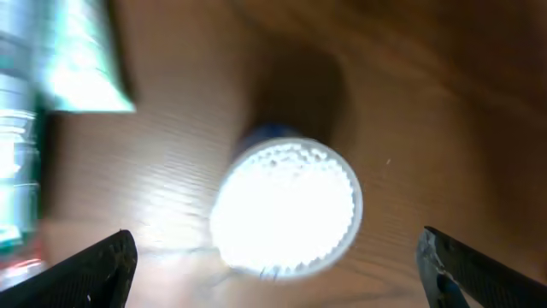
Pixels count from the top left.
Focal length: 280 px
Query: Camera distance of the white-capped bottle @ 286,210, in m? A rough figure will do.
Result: 0.15 m
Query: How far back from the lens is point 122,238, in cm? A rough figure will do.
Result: 9 cm
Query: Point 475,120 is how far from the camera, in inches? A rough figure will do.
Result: 9 in
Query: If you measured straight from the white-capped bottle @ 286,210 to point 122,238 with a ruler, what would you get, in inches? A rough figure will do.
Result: 3 in
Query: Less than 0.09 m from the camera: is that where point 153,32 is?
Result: Nope
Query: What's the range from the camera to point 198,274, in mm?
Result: 249 mm
